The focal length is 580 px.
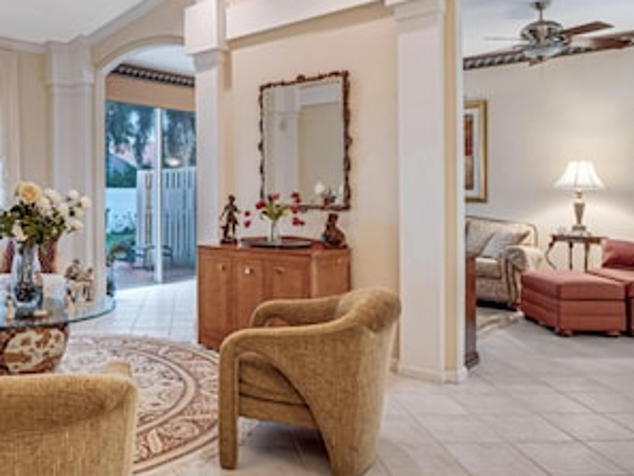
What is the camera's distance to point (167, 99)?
749cm

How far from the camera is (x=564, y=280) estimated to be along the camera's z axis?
5524 millimetres

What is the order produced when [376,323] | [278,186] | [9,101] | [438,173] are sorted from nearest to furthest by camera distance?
[376,323]
[438,173]
[278,186]
[9,101]

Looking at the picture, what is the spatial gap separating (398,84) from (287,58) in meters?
0.99

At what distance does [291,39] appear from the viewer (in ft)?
14.5

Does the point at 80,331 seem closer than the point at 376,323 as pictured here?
No

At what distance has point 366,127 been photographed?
416 cm

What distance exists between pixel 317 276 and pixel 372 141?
39.8 inches

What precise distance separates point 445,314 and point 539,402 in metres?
0.67

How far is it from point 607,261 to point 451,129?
3.28 metres

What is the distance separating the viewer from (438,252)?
3.83 m

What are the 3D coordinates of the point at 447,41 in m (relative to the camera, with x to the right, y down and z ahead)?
(0.76, -1.21, 3.75)

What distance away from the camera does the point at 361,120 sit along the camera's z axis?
4.17m

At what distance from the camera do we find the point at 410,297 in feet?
12.9

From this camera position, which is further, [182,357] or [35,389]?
[182,357]

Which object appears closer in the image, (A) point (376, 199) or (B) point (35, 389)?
(B) point (35, 389)

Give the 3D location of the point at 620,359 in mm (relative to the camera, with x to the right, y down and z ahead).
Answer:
(2083, 848, 4831)

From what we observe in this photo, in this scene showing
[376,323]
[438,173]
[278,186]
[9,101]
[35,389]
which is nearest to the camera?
[35,389]

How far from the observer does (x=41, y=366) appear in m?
3.01

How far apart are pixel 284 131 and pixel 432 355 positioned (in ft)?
6.22

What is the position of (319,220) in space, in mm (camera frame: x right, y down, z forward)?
(-18, -137, 4477)

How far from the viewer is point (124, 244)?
302 inches

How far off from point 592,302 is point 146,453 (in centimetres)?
414
